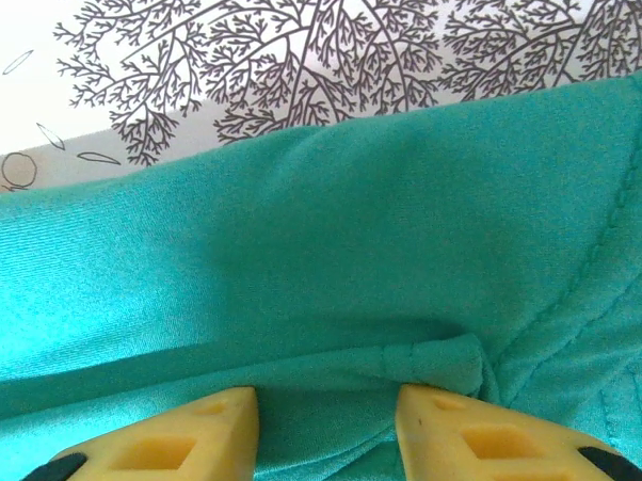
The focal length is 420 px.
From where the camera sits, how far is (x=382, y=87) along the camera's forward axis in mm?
86

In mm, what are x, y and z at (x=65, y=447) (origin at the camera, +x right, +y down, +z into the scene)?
(-59, 48, 95)

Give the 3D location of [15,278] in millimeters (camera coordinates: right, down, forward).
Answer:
(-64, 8, 86)

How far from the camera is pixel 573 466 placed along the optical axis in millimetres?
57

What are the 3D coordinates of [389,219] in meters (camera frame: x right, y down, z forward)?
(0.013, -0.004, 0.082)

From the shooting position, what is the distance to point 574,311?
0.080 metres

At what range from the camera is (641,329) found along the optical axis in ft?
0.262

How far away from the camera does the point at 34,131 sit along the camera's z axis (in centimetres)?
9.4

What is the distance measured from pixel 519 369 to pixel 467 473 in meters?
0.034

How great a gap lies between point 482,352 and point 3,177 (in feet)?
0.371

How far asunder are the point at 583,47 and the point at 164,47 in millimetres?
85

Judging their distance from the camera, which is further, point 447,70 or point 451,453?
point 447,70

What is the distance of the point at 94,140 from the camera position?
0.093 metres

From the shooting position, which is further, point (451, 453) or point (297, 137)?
point (297, 137)

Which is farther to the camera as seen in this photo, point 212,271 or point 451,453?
point 212,271

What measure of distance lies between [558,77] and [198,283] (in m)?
0.083

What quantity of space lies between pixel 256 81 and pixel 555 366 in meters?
0.085

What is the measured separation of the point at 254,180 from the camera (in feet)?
0.268

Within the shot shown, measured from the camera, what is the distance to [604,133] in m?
0.077

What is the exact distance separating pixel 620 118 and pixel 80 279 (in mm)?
110

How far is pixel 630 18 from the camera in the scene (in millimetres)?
79
